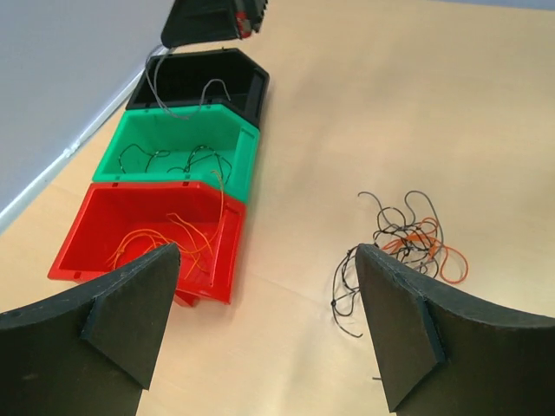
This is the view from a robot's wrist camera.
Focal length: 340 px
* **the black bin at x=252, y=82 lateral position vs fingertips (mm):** left 33
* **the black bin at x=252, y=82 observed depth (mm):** 495
